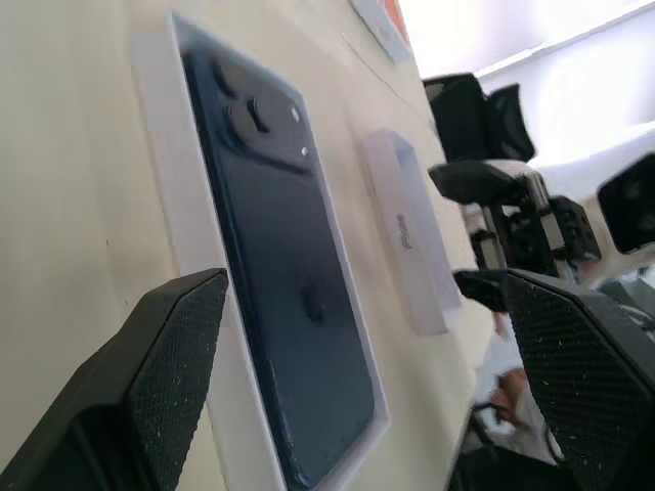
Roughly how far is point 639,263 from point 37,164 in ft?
0.904

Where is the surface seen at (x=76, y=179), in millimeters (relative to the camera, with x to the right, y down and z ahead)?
(-71, -19, 112)

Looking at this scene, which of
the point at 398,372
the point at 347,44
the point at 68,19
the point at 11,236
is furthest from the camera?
the point at 347,44

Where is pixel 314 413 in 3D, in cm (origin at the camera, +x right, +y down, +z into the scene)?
(-0.5, 6.0, 14.5)

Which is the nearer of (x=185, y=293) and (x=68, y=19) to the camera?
(x=185, y=293)

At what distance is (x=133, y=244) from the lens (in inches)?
4.82

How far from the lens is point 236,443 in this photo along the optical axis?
0.121 m

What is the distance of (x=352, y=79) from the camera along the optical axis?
38.0cm

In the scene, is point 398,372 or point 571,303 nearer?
point 571,303

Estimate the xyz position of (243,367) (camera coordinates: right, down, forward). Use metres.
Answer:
(-0.025, 0.036, 0.120)

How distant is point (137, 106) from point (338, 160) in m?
0.172

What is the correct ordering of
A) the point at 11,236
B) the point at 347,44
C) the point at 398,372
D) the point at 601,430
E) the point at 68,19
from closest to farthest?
1. the point at 601,430
2. the point at 11,236
3. the point at 68,19
4. the point at 398,372
5. the point at 347,44

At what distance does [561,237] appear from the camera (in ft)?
0.716

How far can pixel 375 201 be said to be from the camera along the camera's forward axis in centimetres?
34.0

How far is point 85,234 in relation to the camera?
0.110 meters

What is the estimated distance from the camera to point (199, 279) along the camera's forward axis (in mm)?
89

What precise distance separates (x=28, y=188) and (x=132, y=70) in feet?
0.207

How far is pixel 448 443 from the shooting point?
329 mm

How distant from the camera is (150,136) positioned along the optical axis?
140 millimetres

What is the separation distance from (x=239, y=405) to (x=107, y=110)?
10.1 cm

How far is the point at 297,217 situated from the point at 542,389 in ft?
0.395

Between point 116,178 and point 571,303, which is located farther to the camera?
point 116,178

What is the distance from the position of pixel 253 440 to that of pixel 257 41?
0.211 meters
